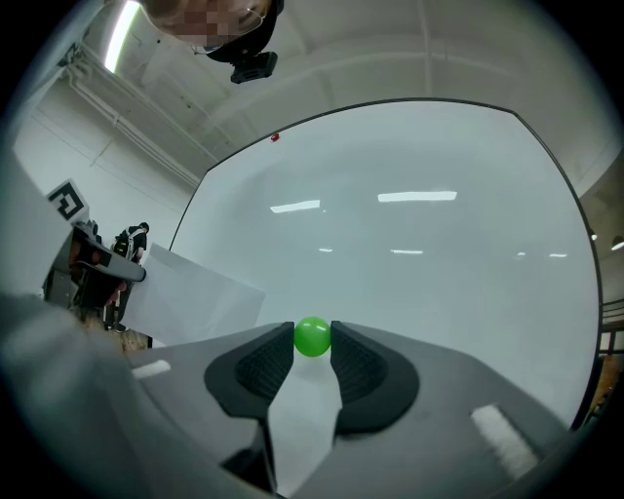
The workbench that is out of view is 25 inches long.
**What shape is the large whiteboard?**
Roughly rectangular

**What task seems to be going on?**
Using a gripper near a whiteboard

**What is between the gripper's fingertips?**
A small green ball

**Is the point at column 310, row 214 out past 15 inches from the camera?**
No.

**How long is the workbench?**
The workbench is 25 inches long.

